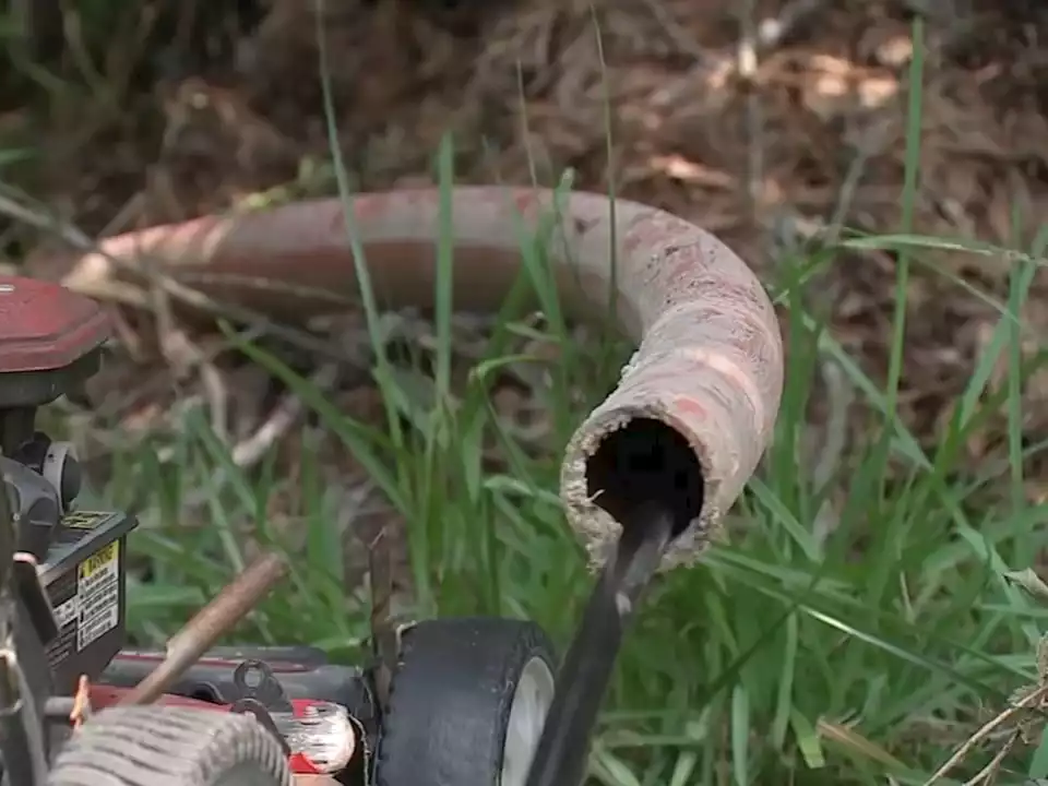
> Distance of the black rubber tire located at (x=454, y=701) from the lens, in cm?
145.8cm
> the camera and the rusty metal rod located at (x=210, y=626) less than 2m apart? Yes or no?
yes
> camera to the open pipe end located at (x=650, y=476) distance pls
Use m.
1.325m
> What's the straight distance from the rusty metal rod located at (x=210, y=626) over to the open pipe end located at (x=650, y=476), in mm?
233mm
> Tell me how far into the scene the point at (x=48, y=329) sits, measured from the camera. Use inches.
58.6in
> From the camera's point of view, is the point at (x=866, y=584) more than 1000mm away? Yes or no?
yes
